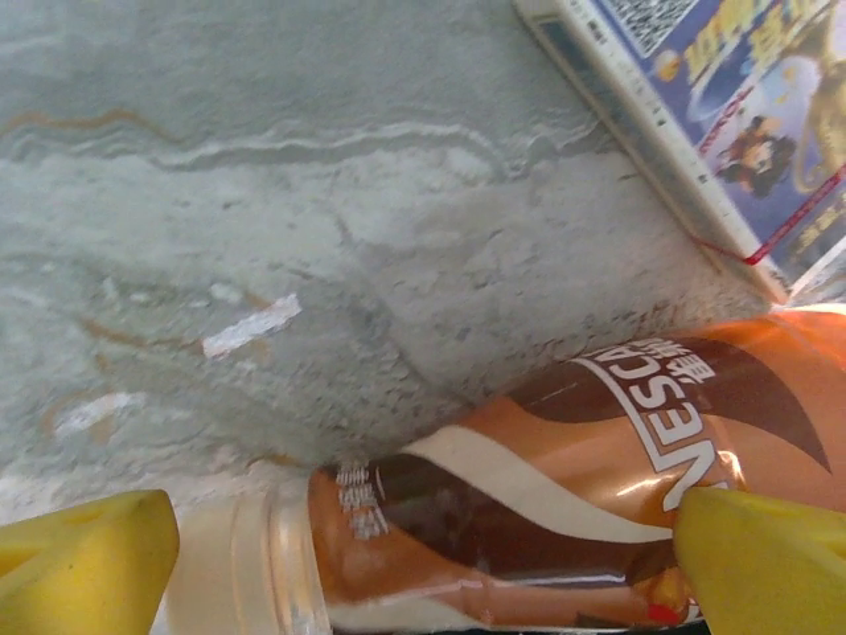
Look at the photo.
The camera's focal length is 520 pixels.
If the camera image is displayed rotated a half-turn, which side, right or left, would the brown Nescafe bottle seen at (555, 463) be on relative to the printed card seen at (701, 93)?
Right.
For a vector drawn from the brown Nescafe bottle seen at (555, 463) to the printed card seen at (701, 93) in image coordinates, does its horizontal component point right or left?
Right.
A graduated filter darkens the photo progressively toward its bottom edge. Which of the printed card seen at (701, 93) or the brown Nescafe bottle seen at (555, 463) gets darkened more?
The brown Nescafe bottle.
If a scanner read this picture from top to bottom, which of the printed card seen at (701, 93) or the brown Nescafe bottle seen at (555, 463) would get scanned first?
The printed card.
